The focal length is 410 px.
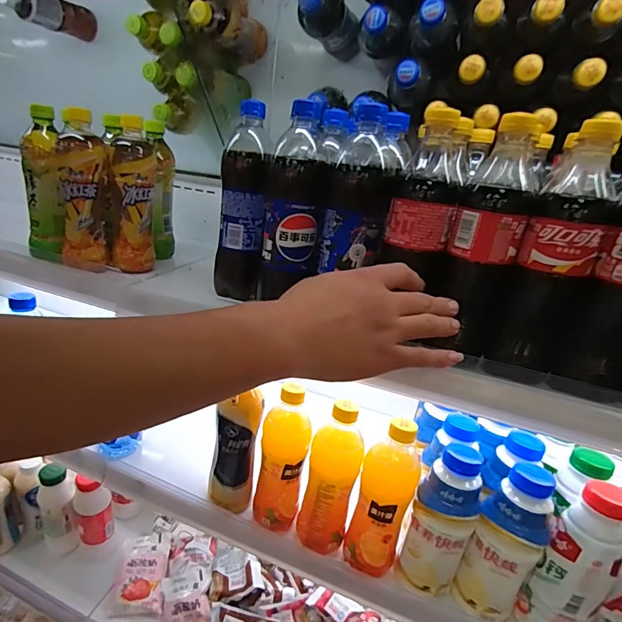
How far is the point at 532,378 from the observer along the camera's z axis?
1.487 feet

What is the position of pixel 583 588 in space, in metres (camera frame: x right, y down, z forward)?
(0.266, 0.275, 0.430)

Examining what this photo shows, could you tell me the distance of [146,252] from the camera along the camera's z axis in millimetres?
610

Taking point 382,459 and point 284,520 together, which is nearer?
point 382,459

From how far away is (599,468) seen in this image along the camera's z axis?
0.477m

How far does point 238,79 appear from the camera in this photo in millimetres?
815

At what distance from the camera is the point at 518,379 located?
457mm

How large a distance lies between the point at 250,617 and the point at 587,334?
62.7 centimetres

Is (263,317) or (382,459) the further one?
(382,459)

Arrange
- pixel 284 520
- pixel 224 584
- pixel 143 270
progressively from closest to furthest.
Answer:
pixel 284 520 → pixel 143 270 → pixel 224 584

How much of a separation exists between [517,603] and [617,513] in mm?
161

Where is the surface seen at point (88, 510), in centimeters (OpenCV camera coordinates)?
(-39.3, 35.2, 67.6)

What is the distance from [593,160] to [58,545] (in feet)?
3.166

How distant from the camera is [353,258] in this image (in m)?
0.448

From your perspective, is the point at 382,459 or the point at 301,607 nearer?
the point at 382,459

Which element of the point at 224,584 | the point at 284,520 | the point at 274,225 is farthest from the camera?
the point at 224,584

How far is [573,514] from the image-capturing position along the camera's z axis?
446 millimetres

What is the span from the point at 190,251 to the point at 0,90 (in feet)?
3.155

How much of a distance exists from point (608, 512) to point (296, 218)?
42.6 centimetres

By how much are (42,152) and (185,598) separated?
735 mm

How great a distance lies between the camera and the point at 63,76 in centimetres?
127.7

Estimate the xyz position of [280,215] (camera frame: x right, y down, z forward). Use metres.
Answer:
(-0.037, -0.104, 0.460)

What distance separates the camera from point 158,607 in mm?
658
